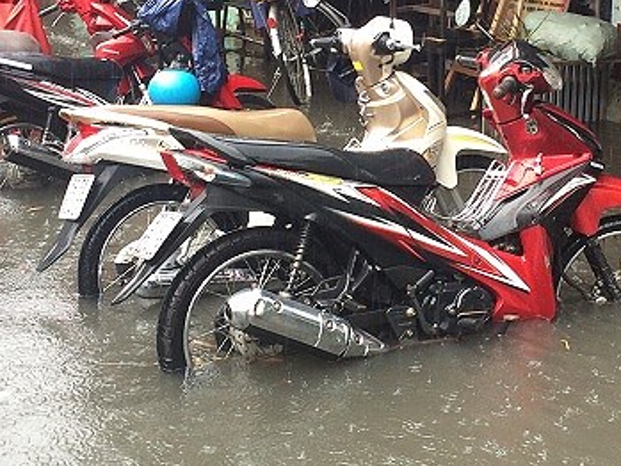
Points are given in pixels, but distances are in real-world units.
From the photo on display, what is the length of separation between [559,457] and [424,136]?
1.81 meters

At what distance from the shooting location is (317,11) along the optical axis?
31.8 feet

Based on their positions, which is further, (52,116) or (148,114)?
(52,116)

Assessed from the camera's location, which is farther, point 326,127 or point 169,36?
point 326,127

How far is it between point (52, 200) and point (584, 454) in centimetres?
405

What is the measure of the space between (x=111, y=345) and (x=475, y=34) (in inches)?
211

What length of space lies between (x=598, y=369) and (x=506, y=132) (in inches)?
41.2

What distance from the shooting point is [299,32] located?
378 inches

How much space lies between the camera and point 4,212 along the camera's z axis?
6.75 metres

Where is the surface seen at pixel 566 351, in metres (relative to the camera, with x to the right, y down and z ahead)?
(0.94, 0.43, 4.53)

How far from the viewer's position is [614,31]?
25.8 feet

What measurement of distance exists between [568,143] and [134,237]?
89.5 inches

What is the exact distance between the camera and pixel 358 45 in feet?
16.7

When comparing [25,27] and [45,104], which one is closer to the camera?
[45,104]

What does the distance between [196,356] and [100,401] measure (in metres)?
0.44

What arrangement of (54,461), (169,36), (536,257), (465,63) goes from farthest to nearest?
(465,63)
(169,36)
(536,257)
(54,461)

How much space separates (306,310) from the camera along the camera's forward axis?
13.9 ft

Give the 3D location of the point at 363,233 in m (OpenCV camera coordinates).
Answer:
(0.19, 0.00, 4.33)

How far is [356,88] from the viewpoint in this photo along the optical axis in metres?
5.44

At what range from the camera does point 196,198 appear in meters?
4.39

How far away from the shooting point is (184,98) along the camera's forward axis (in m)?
5.90

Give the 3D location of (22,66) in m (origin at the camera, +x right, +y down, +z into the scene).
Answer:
(-1.55, -0.90, 6.75)

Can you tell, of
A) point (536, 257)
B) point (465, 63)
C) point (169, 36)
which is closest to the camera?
point (536, 257)
